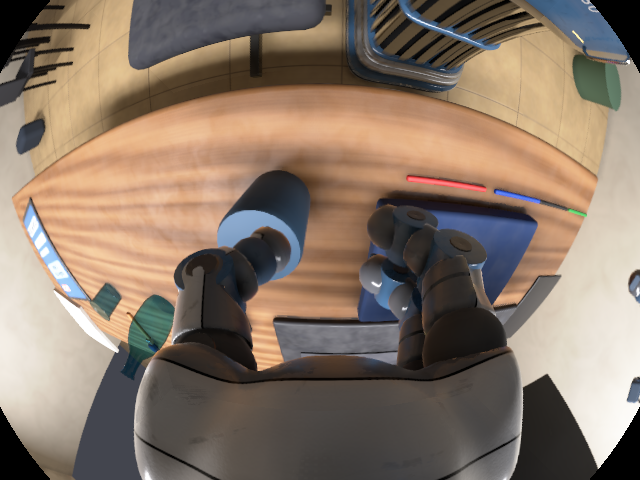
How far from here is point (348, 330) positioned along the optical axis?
0.400 m

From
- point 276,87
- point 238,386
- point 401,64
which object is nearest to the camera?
point 238,386

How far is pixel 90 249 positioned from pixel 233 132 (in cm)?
53.5

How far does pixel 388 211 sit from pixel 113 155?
0.407 m

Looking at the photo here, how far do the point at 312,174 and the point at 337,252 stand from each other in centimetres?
12.0

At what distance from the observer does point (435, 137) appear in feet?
0.703

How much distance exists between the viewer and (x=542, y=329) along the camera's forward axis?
1384 mm

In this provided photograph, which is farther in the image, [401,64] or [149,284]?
[401,64]

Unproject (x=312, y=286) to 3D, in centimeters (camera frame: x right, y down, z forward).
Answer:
(-1.2, 7.7, 35.5)

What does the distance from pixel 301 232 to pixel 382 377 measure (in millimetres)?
159

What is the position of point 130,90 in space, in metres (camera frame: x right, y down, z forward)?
(-1.065, -0.840, 0.673)

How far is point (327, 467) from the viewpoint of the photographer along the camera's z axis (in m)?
0.017

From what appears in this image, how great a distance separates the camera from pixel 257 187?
0.199 meters

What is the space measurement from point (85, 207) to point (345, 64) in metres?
1.009

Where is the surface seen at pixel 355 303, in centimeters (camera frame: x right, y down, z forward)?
(6.4, 11.5, 37.8)

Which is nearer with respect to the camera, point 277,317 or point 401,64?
point 277,317

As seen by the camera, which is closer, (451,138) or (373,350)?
(451,138)

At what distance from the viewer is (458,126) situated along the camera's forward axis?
0.202 m

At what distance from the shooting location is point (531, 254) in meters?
0.308

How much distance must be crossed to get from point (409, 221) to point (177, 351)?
9.0 centimetres

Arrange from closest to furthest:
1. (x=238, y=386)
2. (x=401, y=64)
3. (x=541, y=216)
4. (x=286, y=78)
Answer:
(x=238, y=386), (x=541, y=216), (x=401, y=64), (x=286, y=78)

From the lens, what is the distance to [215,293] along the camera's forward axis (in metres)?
0.066

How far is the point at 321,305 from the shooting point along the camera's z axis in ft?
1.258
